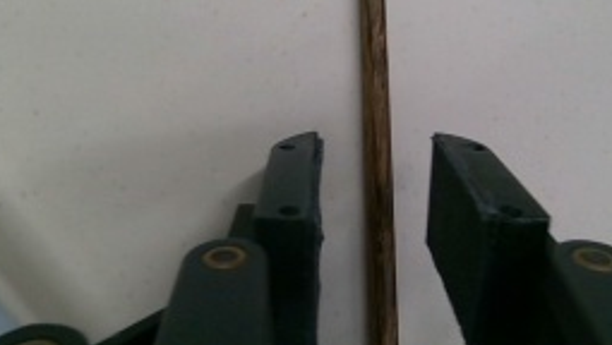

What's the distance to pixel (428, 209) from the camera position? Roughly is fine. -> I'd say 12 centimeters.
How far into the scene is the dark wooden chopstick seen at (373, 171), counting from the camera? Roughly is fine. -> Looks like 12 centimeters.
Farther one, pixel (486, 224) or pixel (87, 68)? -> I'd go with pixel (87, 68).
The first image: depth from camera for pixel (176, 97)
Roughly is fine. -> It's roughly 11 centimeters from the lens.
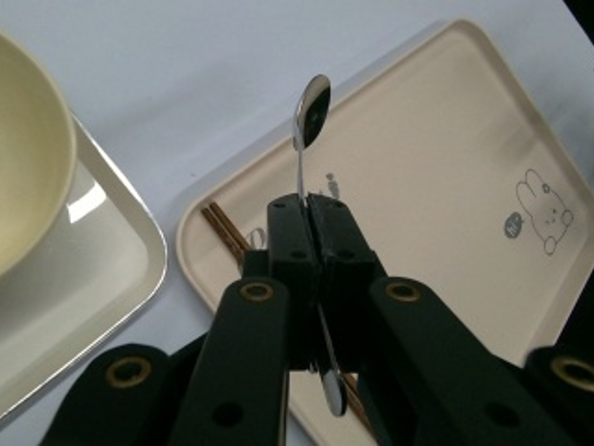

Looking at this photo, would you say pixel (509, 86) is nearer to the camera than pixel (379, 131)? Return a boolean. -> false
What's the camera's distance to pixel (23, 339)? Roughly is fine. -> The camera is 18 centimeters from pixel (23, 339).
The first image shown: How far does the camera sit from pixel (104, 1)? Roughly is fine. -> It's roughly 10 centimeters from the lens.
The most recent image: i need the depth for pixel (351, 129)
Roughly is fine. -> Estimated at 31 centimeters.
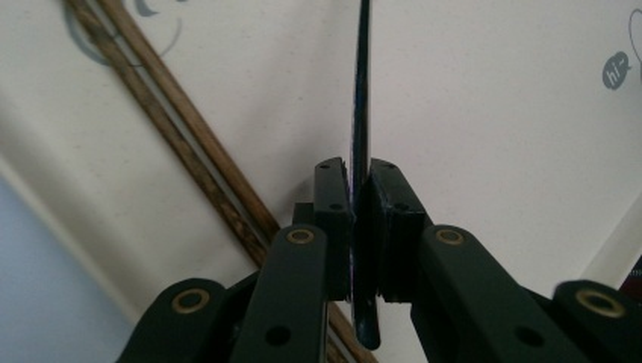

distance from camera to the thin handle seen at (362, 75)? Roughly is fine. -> Roughly 10 centimeters from the viewpoint.
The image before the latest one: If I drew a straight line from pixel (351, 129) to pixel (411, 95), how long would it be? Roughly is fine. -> 8 centimeters or so.
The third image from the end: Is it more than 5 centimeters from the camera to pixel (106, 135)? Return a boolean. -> true
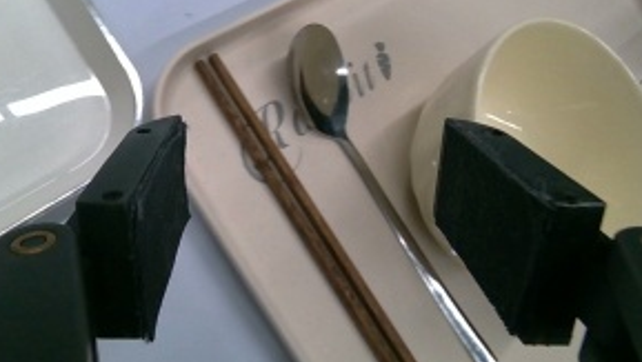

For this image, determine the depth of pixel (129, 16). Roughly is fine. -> It's about 19 centimeters away.
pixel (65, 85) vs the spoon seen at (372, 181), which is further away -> The spoon seen at (372, 181) sits farther back.
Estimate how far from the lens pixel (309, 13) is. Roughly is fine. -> Estimated at 23 centimeters.
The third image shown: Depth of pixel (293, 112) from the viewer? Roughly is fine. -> Maybe 11 centimeters.
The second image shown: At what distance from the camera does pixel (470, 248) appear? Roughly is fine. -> About 35 centimeters from the camera.
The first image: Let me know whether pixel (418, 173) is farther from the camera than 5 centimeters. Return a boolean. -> true
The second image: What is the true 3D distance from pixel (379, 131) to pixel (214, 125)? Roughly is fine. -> I'd say 14 centimeters.
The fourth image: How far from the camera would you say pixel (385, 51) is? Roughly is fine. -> Pixel (385, 51) sits about 25 centimeters away.
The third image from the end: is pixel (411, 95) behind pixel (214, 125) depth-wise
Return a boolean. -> true
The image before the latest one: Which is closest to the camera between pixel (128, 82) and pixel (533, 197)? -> I'd say pixel (128, 82).
